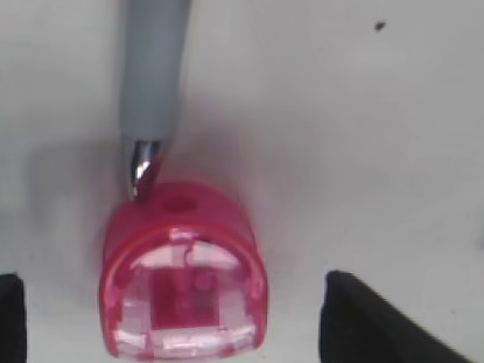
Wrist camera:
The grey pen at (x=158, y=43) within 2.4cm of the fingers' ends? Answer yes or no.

No

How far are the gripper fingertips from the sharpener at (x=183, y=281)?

Around 0.009m

